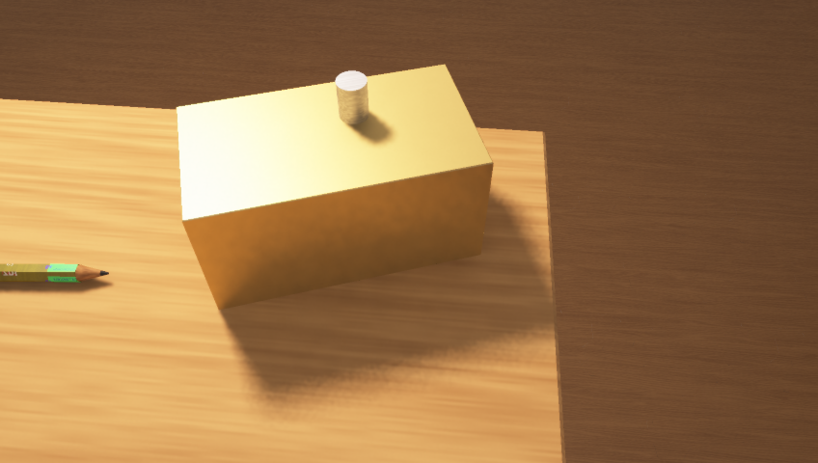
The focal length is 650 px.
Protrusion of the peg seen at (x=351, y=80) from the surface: 2.1 centimetres
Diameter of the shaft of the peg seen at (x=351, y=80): 1.5 centimetres
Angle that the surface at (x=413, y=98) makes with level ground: 0 degrees
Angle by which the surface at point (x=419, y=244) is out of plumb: 0 degrees
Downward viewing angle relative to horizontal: 50 degrees
